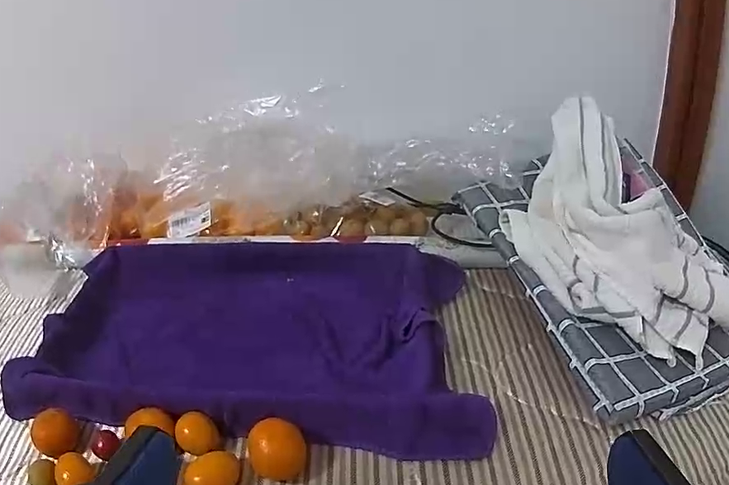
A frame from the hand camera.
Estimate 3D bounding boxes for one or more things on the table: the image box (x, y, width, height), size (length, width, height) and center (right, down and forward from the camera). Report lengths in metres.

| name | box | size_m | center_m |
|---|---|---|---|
| orange fruit | [246, 417, 62, 65] | [0.037, 0.029, 0.035] | [-0.057, 0.140, 0.310] |

